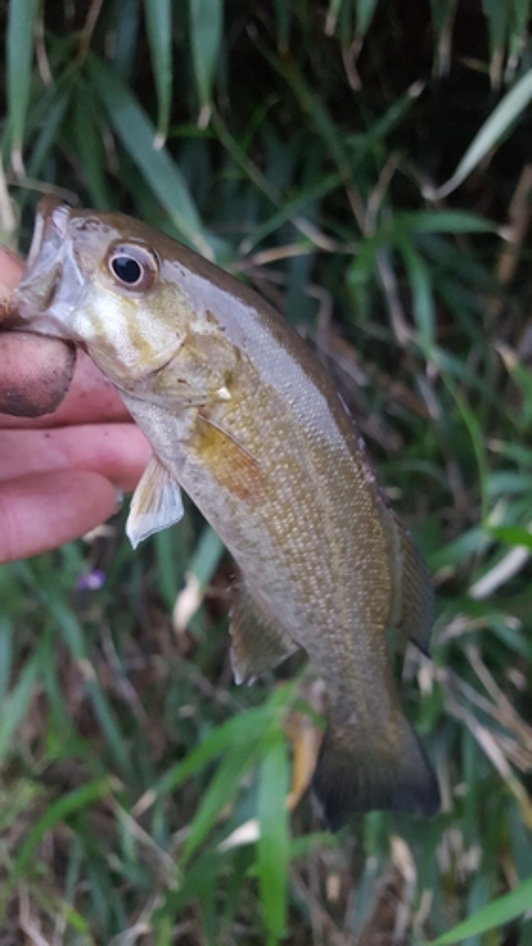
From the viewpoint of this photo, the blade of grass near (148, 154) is 31 centimeters away.
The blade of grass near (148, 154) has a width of 1 centimeter.
